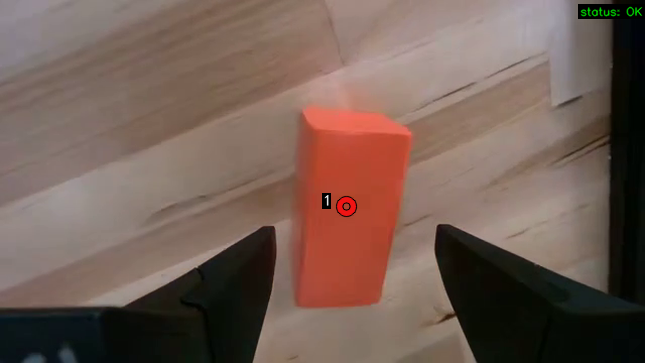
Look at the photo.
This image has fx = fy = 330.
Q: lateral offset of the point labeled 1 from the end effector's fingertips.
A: 5 mm left
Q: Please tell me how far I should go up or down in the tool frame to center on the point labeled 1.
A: 14 mm up
